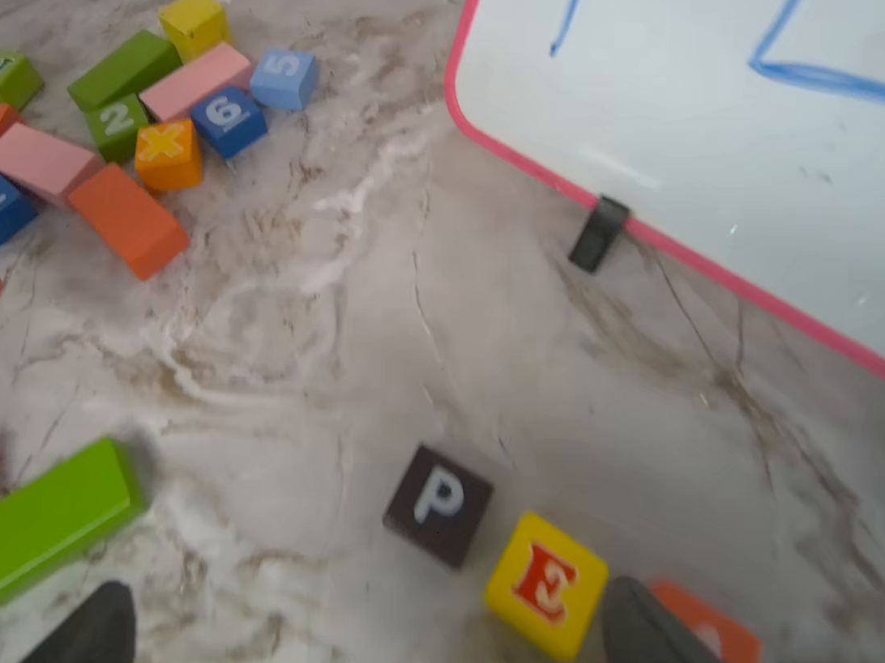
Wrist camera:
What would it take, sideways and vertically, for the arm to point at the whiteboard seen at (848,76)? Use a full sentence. The in-plane displacement between the gripper axis and the whiteboard seen at (848,76) amounts to 5.9 inches right and 2.7 inches up.
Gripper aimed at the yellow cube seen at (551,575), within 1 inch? no
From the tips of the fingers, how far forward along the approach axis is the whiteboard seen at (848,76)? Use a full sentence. The fingertips would come level with the whiteboard seen at (848,76) after a forward move of 4.8 inches.
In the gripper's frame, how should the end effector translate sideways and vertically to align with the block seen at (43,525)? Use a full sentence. Aligning the claw with the block seen at (43,525) in the tool frame takes 4.6 inches left and 2.6 inches down.
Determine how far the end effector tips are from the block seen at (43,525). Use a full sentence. The Euclidean distance from the gripper fingertips to the block seen at (43,525) is 6.1 inches.
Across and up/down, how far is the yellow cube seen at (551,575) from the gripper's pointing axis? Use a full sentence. The alignment correction needed for the yellow cube seen at (551,575) in the tool frame is 2.2 inches right and 2.4 inches down.
